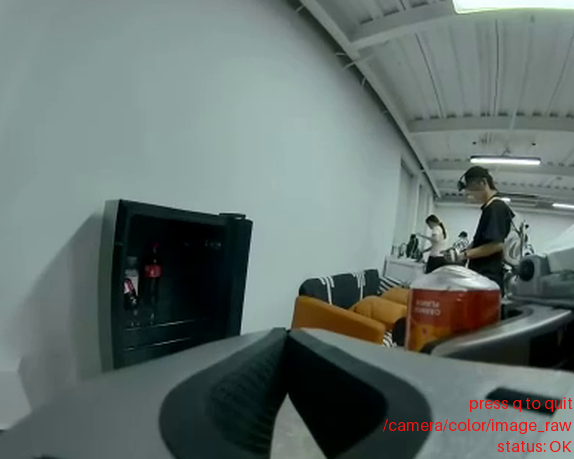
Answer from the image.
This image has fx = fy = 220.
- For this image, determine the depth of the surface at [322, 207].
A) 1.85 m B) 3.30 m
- A
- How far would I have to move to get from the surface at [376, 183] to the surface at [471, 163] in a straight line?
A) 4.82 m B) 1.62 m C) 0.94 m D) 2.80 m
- D
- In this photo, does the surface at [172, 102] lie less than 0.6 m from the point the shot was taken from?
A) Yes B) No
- B
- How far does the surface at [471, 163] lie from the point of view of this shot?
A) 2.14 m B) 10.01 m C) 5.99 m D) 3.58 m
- D
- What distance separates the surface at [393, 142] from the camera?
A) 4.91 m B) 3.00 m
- B
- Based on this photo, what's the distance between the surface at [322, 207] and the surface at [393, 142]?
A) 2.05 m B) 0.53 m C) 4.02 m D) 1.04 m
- A
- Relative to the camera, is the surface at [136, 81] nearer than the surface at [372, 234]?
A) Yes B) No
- A
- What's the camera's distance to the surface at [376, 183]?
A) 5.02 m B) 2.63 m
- B
